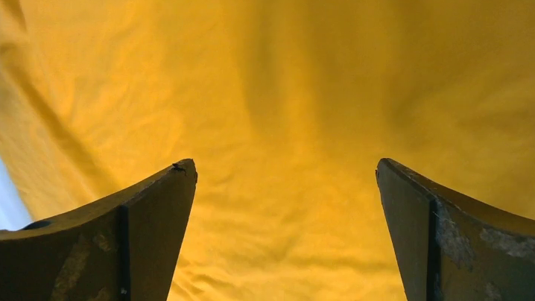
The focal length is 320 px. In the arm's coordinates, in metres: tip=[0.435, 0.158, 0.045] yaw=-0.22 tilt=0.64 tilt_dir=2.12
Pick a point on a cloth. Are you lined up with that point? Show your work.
Cloth: at (285, 62)
Going straight down, the gripper lands at: (318, 132)
Error right in the image ≈ -0.020 m
Error up in the image ≈ 0.039 m
Image right, in the arm's axes = (cos(yaw), sin(yaw)) = (cos(-0.22), sin(-0.22)) = (0.976, -0.218)
Image up, in the arm's axes = (-sin(yaw), cos(yaw)) = (0.218, 0.976)
Move = error right × image right + error up × image up = -0.020 × (0.976, -0.218) + 0.039 × (0.218, 0.976) = (-0.011, 0.042) m
Target = tip + move = (0.435, 0.158) + (-0.011, 0.042) = (0.424, 0.200) m
Length of the move = √((-0.011)² + 0.042²) = 0.043 m
Lined up (within 0.02 m)? 0.043 ≥ 0.02, so no
